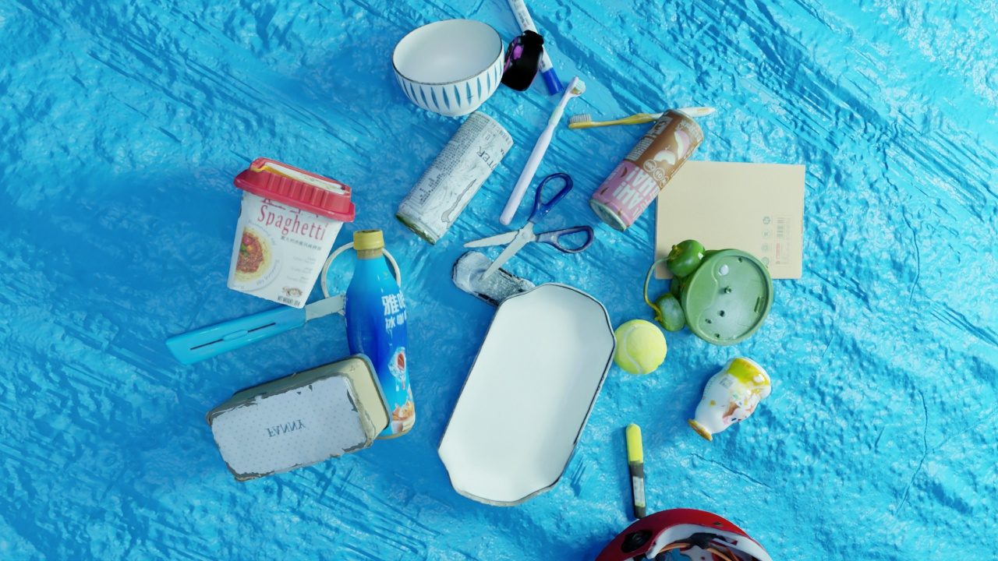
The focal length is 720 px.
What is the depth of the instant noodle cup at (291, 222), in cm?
72.2
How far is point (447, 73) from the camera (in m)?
0.727
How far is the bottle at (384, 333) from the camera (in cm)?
75.5
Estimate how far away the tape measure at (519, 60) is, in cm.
79.2
